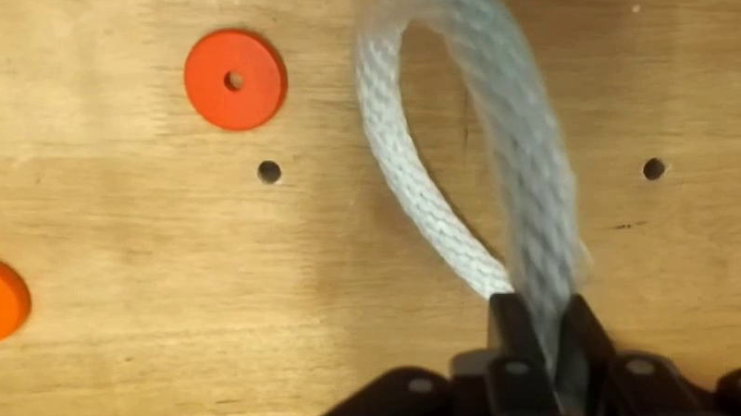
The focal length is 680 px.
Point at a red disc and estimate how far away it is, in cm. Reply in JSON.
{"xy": [237, 83], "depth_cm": 26.1}
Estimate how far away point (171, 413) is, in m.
0.32
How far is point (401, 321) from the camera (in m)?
0.30
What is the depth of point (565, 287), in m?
0.16
